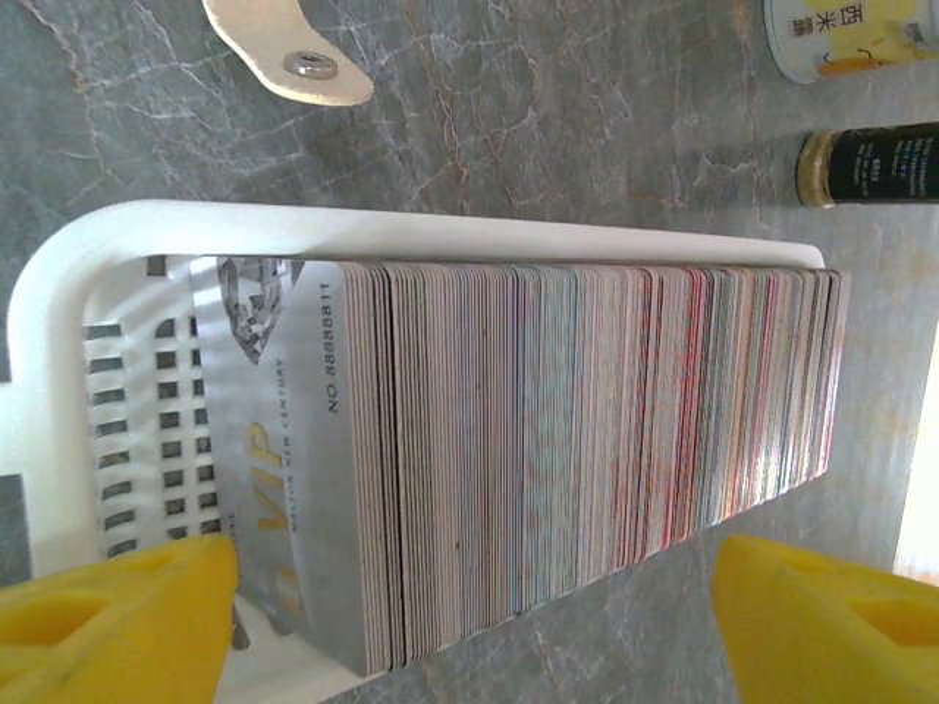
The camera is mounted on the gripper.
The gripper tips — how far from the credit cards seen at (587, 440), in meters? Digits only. 0.057
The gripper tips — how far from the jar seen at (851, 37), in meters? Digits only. 0.270
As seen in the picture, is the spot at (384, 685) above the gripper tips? no
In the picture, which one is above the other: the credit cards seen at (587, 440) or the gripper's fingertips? the credit cards seen at (587, 440)
